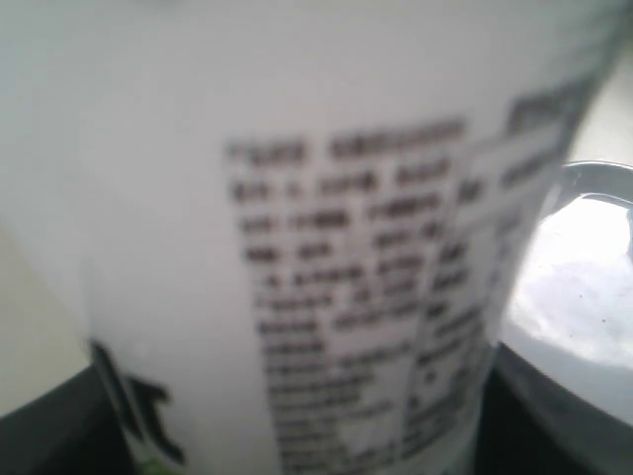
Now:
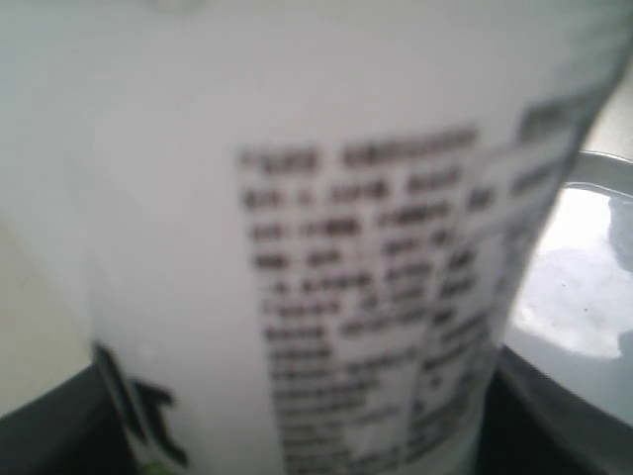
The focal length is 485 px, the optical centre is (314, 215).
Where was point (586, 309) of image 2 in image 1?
[603, 320]
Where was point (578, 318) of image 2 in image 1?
[595, 329]
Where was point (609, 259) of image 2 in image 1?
[627, 271]
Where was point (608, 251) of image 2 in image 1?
[626, 263]
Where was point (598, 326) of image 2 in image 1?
[616, 337]
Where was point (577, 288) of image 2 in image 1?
[594, 299]
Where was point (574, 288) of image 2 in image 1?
[591, 299]
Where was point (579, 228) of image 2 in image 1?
[596, 239]
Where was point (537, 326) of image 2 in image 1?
[554, 336]
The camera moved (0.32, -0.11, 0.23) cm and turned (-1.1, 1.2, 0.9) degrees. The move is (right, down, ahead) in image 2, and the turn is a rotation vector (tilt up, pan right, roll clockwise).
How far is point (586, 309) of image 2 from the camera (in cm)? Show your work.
Match in image 1: (603, 320)
Lens distortion: small
With the camera's turn undone = (603, 320) rotated by (1.1, -1.2, -0.9) degrees = (590, 305)
Disparity in x = 590 - 586 = 4 px, too small to triangulate
Depth by eye ≈ 18.6 cm
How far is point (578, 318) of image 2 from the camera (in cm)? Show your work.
Match in image 1: (595, 329)
Lens distortion: small
With the camera's turn undone = (595, 329) rotated by (1.1, -1.2, -0.9) degrees = (582, 314)
Disparity in x = 582 - 578 = 4 px, too small to triangulate
Depth by eye ≈ 18.3 cm
